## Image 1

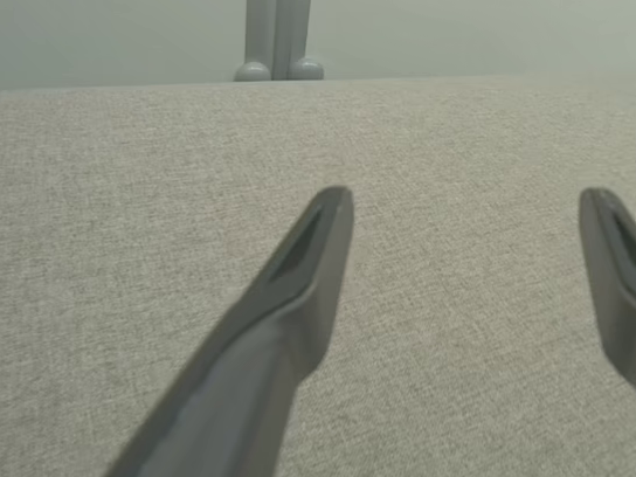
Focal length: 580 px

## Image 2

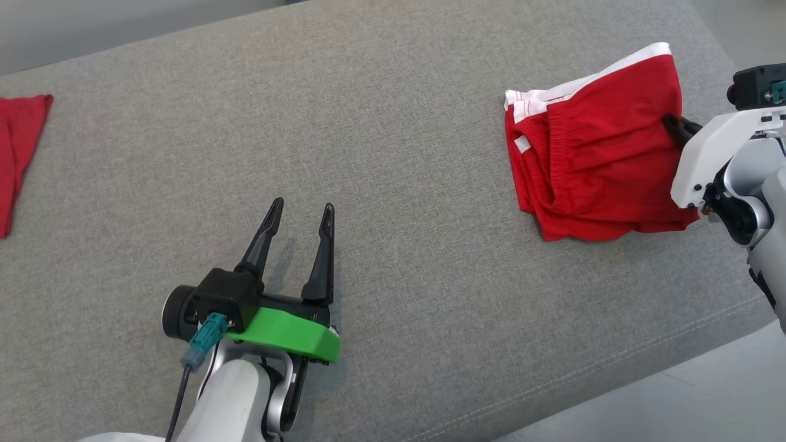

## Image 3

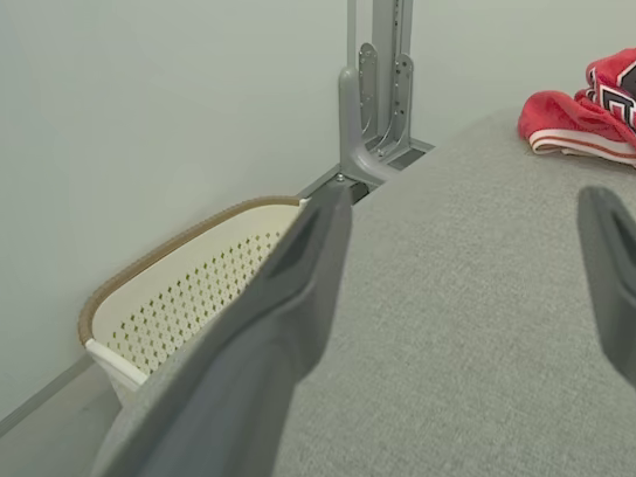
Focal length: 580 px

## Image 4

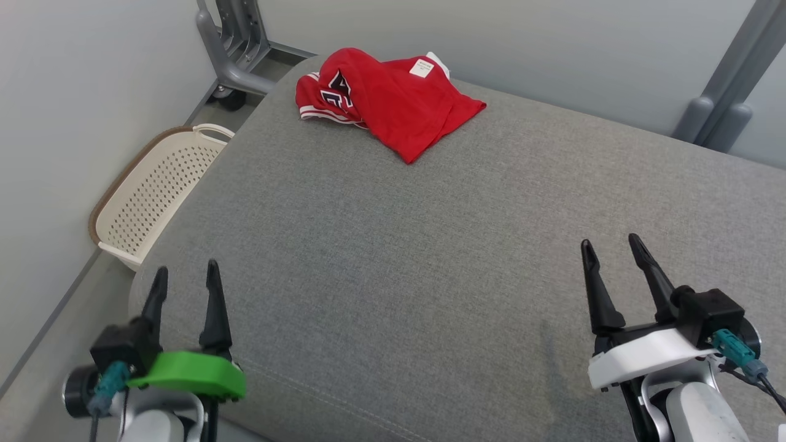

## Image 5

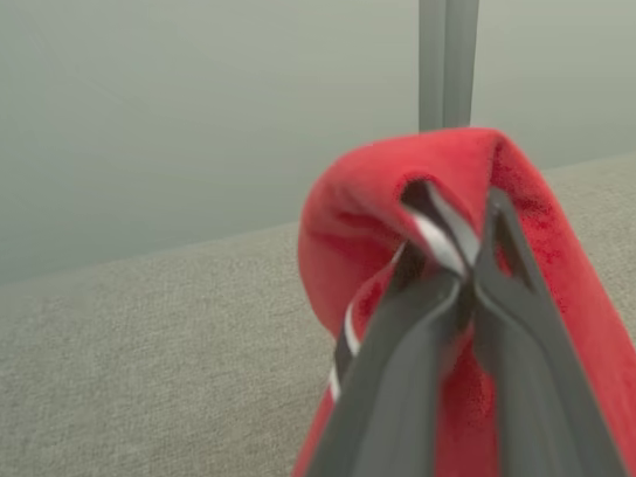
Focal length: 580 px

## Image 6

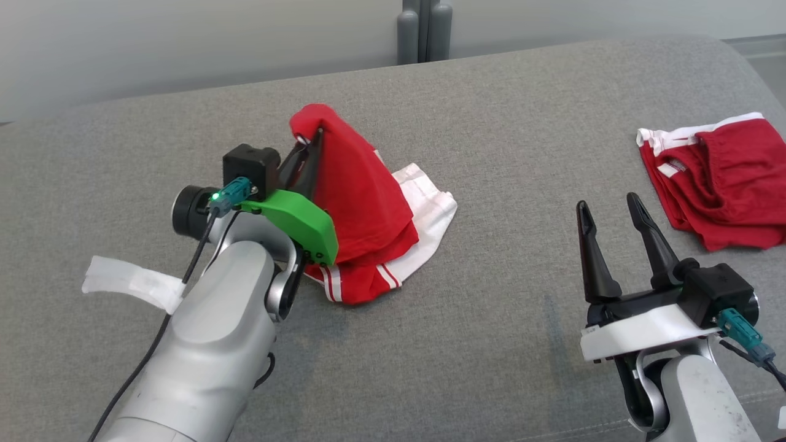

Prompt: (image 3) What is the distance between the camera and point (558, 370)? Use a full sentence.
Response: The depth of point (558, 370) is 26.7 cm.

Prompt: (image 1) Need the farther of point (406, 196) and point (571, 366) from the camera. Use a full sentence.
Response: Measured from the camera, the farther of point (406, 196) and point (571, 366) is point (406, 196).

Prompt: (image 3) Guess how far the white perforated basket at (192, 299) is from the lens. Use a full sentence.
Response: The camera is separated from the white perforated basket at (192, 299) by 72.6 cm.

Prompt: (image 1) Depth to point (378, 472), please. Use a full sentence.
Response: Relative to the camera, point (378, 472) sits at a depth of 17.0 cm.

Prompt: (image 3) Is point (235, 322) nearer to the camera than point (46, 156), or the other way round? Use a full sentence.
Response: Looking at point (46, 156) and point (235, 322), what sits nearer the lens is point (235, 322).

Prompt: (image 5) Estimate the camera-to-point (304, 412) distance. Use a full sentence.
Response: From the lens, point (304, 412) is about 26.4 cm away.

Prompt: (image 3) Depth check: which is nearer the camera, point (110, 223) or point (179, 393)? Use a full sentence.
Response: Between point (110, 223) and point (179, 393), the one closer to the camera is point (179, 393).

